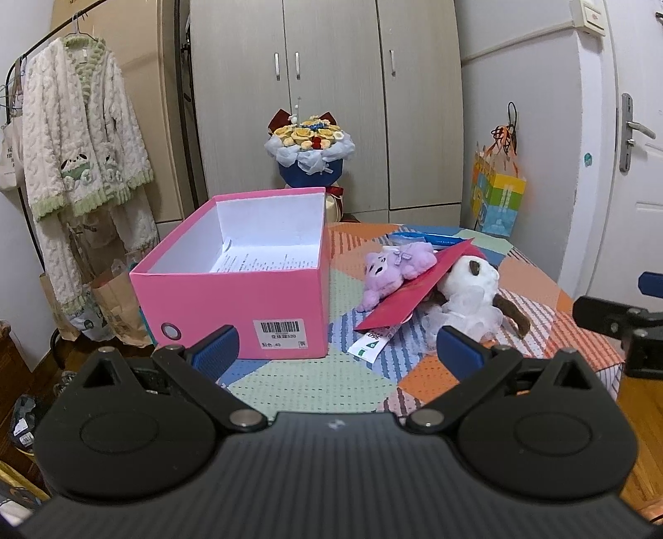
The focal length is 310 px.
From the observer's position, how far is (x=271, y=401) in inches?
10.26

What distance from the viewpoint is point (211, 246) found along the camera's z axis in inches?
19.70

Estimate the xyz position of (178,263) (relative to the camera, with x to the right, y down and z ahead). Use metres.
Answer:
(-0.210, 0.010, 0.381)

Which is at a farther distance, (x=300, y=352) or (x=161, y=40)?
(x=161, y=40)

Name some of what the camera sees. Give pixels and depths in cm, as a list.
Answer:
- cupboard (327,82): 98.9 cm
- bunny (393,267): 38.6 cm
- box (233,307): 28.0 cm
- card (414,286): 35.1 cm
- table (315,381): 28.5 cm
- dog (470,290): 32.5 cm

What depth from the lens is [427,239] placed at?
1.456 feet

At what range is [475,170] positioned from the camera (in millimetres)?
975

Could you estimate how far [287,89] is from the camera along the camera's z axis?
0.98m

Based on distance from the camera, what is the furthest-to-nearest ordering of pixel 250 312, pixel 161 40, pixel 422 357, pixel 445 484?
pixel 161 40 → pixel 422 357 → pixel 250 312 → pixel 445 484

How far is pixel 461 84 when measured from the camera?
3.435 feet

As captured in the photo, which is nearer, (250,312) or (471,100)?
(250,312)

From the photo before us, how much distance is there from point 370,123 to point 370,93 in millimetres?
116

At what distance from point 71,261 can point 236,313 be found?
891 mm

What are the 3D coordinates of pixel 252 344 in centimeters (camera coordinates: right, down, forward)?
(-8.5, 9.1, 30.2)

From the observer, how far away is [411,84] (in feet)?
3.37

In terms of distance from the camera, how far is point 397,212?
124.1 centimetres

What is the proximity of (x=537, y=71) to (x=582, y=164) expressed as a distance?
313 mm

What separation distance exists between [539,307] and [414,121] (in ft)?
3.10
